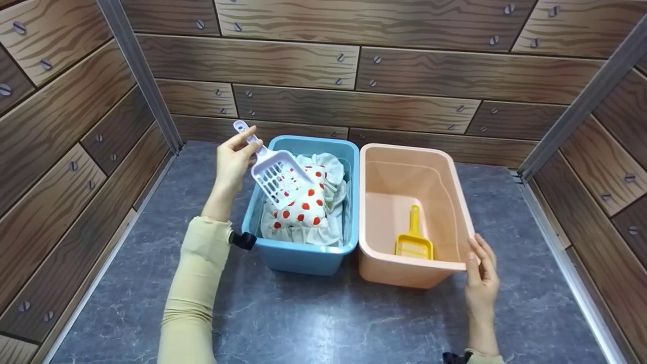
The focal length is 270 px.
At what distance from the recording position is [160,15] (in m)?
0.673

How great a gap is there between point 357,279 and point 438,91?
54.0 centimetres

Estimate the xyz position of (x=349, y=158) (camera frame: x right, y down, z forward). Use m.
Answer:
(0.095, -0.046, 0.724)

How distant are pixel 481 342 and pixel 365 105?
1.993 feet

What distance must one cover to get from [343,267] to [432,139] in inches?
19.61

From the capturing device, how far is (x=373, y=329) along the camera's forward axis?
580 millimetres

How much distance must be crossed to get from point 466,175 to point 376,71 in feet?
1.484

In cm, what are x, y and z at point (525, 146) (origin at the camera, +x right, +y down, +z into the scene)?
(66.7, -9.3, 86.5)

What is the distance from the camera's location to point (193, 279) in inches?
16.73

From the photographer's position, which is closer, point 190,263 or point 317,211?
point 190,263

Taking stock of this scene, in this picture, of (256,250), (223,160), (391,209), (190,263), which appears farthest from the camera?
(391,209)

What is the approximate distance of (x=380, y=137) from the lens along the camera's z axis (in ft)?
2.907

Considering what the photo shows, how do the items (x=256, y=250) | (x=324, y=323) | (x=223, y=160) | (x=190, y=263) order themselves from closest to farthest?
1. (x=190, y=263)
2. (x=223, y=160)
3. (x=324, y=323)
4. (x=256, y=250)

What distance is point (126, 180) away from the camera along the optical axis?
0.774m

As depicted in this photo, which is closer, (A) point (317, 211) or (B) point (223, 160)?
(B) point (223, 160)

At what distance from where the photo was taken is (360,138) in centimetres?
89.1

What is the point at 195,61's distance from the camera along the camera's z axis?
0.753m

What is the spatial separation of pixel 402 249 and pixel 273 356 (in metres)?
0.381

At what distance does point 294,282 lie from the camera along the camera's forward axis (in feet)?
2.112

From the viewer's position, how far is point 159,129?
0.890 metres

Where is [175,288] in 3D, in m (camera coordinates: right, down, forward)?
(-0.210, 0.172, 0.420)

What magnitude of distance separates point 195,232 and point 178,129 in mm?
630

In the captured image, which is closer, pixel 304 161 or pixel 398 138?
pixel 304 161
